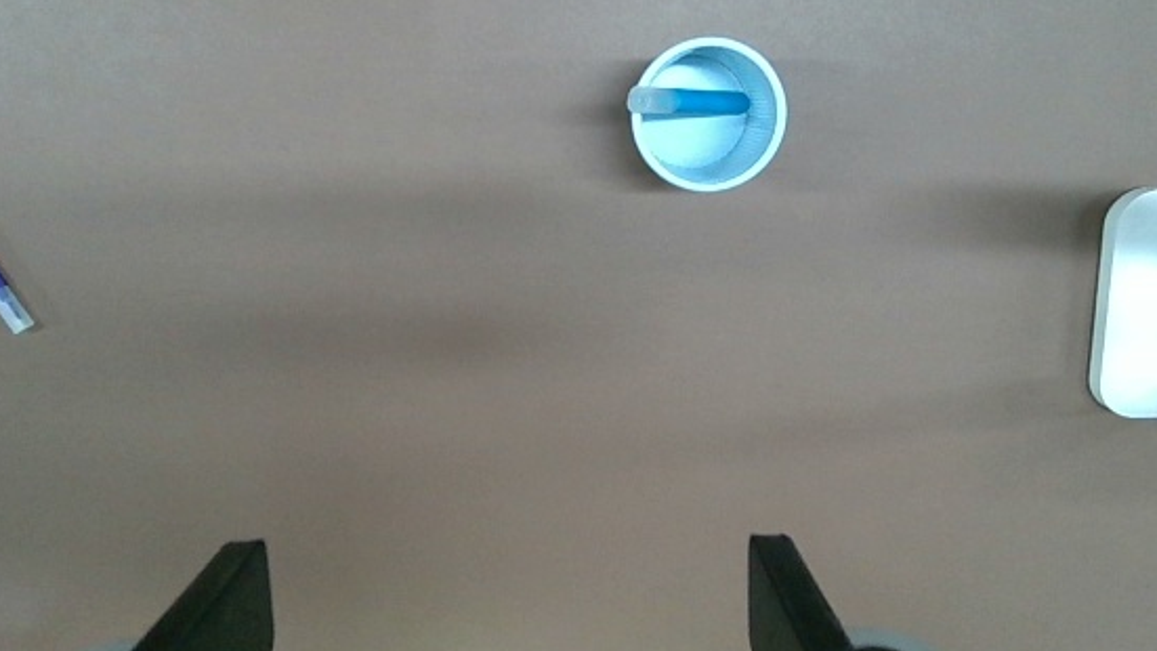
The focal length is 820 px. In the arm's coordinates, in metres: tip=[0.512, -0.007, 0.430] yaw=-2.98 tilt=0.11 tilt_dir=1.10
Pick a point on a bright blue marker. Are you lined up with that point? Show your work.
Bright blue marker: pixel (696, 101)
Going straight down, the gripper lands at: (580, 217)
Error right in the picture ≈ 0.078 m
Error up in the picture ≈ 0.081 m
Picture right, in the arm's axes = (cos(yaw), sin(yaw)) = (cos(-2.98), sin(-2.98)) = (-0.987, -0.161)
Picture up, in the arm's axes = (-sin(yaw), cos(yaw)) = (0.161, -0.987)
Move = error right × picture right + error up × picture up = 0.078 × (-0.987, -0.161) + 0.081 × (0.161, -0.987) = (-0.064, -0.093) m
New position = tip + move = (0.512, -0.007) + (-0.064, -0.093) = (0.448, -0.100) m
Distance to move = √((-0.064)² + (-0.093)²) = 0.113 m
Lined up (within 0.02 m)? 0.113 ≥ 0.02, so no
